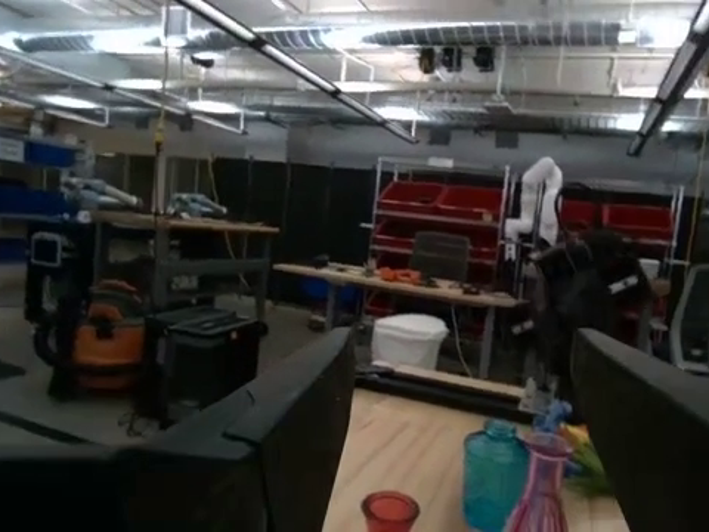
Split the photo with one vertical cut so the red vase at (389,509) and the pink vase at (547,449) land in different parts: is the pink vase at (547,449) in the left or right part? right
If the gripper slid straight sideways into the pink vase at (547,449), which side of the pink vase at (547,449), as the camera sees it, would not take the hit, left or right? right
